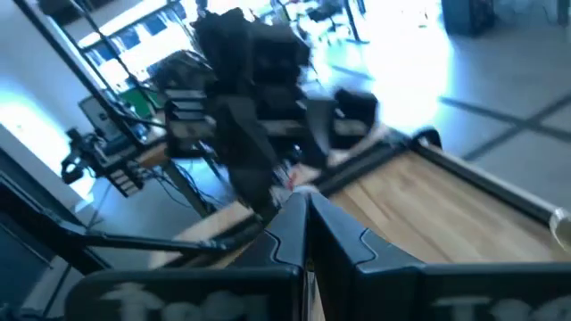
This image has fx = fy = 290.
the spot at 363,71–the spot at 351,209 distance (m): 3.07
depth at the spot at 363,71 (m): 3.37
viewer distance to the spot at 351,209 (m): 0.61
